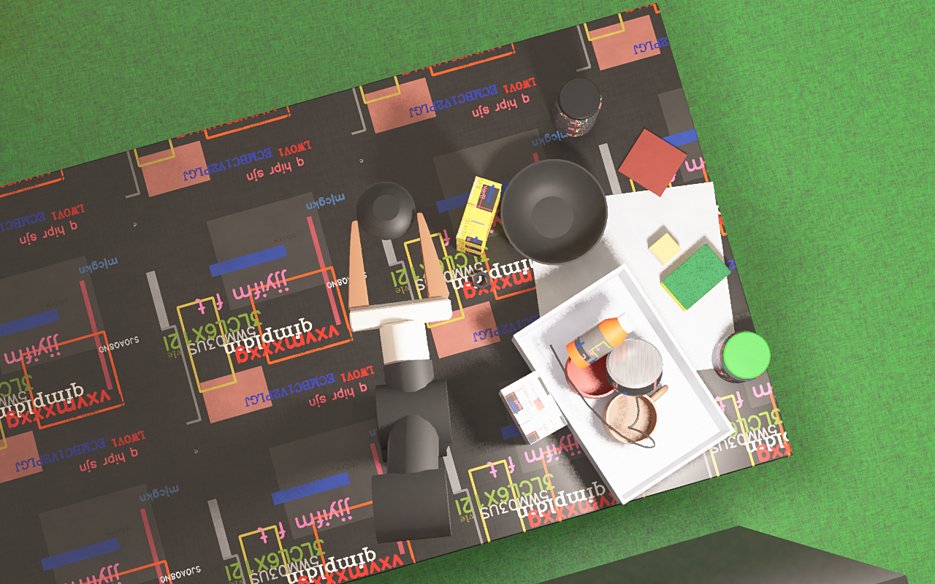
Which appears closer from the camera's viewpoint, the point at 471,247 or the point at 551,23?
the point at 471,247

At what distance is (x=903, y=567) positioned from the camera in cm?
361.8

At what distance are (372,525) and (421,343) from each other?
0.467m

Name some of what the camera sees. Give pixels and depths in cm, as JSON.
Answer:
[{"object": "jar", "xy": [741, 357], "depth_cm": 262.4}]

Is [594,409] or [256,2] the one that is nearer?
[594,409]

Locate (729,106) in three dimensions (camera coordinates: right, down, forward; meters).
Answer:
(0.553, -0.391, 3.703)

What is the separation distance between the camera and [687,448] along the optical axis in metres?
2.727

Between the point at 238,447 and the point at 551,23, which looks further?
the point at 551,23

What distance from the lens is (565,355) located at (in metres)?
2.740

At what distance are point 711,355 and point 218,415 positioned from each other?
77.7 cm

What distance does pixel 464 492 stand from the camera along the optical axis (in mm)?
2726

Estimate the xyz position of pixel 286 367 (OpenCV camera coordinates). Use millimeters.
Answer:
(-283, 118, 2743)

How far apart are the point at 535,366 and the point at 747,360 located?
31.8 centimetres

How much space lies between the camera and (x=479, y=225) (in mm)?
2580

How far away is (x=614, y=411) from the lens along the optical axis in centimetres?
272.9

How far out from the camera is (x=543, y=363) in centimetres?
273.9

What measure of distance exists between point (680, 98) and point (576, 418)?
0.534 m

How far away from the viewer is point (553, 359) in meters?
2.740
